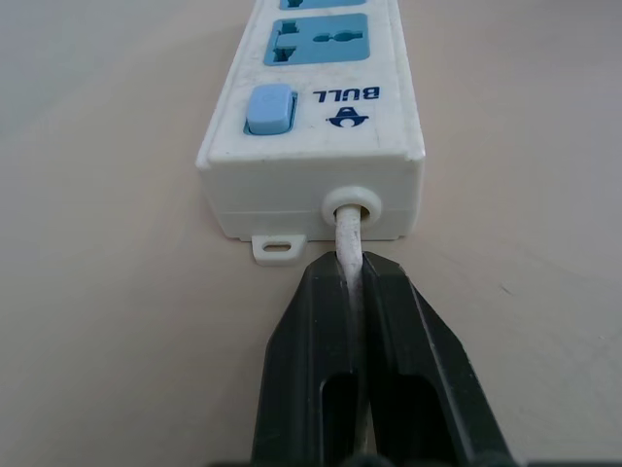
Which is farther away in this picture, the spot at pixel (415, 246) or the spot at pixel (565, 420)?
The spot at pixel (415, 246).
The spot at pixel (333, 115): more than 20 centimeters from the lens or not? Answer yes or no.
No.
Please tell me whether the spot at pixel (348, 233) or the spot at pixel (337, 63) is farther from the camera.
The spot at pixel (337, 63).
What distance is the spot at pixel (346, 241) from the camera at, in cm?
9.5 centimeters.
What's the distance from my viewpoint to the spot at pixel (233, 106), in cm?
11.0 centimeters.
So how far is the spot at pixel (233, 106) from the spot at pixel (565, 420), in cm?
11.3 centimeters.
